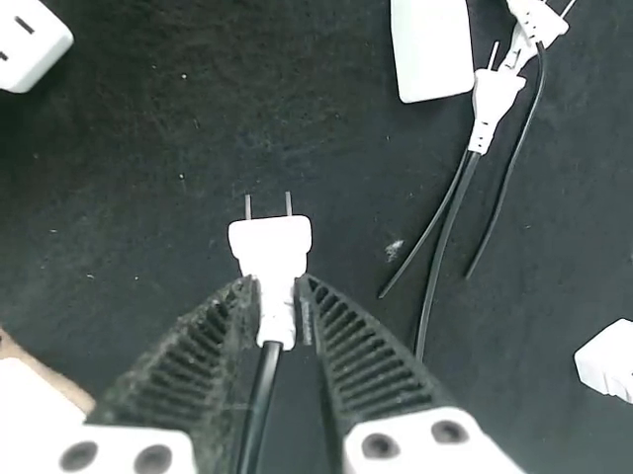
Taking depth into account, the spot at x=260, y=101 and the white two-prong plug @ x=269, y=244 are 3.1 inches apart.
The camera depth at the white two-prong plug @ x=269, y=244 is 5.5 inches.
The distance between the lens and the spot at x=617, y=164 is 10.8 inches.
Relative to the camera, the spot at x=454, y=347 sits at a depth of 10.3 inches.
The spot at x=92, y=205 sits 7.0 inches from the camera.
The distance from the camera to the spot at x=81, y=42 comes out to 6.5 inches.
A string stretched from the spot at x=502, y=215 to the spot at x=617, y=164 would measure 3.5 inches.
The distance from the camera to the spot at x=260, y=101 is 7.6 inches.
